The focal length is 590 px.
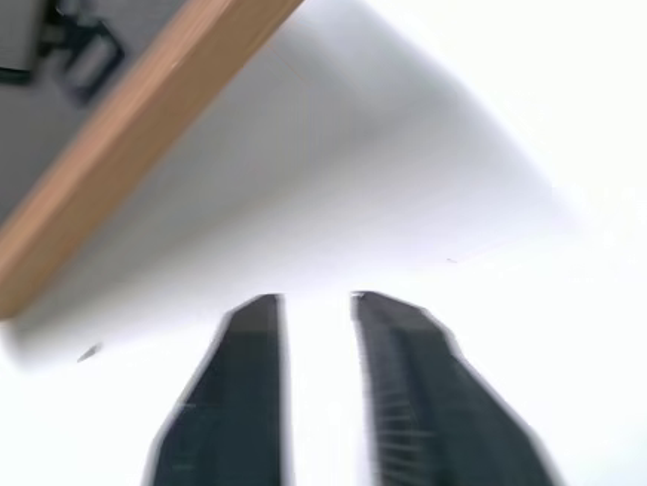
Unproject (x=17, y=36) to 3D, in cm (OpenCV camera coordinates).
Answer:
(-8.6, -5.9, 15.7)

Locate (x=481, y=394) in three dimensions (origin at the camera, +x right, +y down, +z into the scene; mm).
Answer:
(19, 18, 71)

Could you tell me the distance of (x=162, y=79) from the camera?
0.134m

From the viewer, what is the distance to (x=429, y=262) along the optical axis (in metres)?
0.164

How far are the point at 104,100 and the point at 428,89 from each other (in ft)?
0.319

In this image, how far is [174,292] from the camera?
0.581 ft

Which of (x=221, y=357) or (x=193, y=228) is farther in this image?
(x=193, y=228)

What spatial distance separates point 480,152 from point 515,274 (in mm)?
38

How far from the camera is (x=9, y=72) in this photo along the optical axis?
15.9 cm

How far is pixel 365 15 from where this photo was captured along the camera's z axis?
0.200 metres

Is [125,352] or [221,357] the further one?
[125,352]

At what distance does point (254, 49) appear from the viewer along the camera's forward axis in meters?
0.144

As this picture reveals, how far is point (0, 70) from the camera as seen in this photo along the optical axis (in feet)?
0.528

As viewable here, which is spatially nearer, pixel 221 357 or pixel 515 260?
pixel 221 357

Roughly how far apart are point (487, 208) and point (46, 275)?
0.429 ft

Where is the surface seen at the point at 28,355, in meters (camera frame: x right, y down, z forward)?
(-0.094, 0.036, 0.177)

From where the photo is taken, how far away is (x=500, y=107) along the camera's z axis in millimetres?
180

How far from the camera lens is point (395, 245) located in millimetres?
167

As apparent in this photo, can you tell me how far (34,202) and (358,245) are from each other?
0.297 feet

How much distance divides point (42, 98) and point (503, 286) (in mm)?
135
